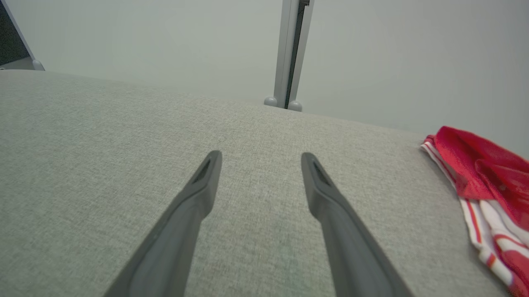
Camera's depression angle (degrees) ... 38°
